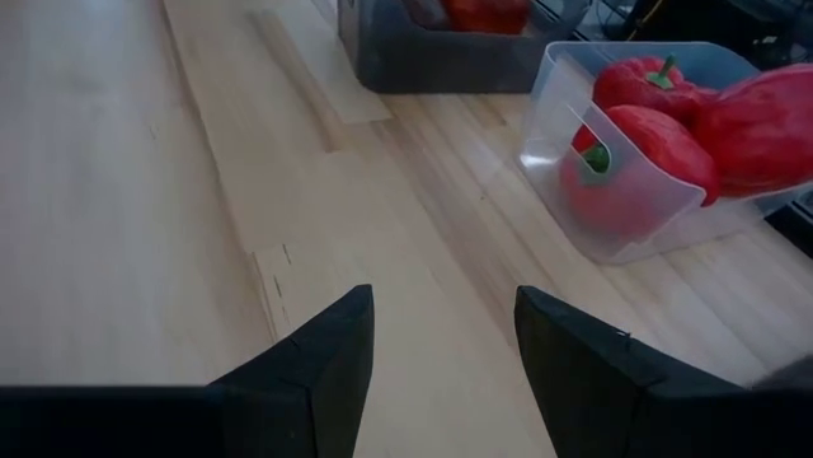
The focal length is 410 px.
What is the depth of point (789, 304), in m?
0.283
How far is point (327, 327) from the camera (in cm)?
8.0
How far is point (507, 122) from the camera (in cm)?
35.3
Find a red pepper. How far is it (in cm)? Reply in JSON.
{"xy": [752, 129], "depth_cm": 24.4}
